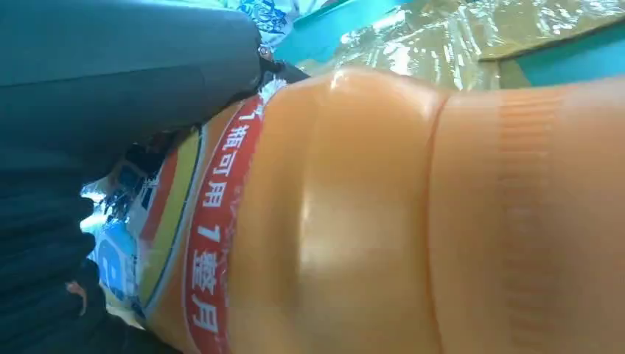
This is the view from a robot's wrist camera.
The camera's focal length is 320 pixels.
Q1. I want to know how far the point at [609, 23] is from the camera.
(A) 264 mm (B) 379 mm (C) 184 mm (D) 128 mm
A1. C

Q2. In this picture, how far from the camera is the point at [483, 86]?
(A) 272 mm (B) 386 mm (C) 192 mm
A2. C

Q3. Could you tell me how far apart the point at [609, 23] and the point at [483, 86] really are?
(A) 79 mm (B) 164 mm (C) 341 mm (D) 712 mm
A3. A

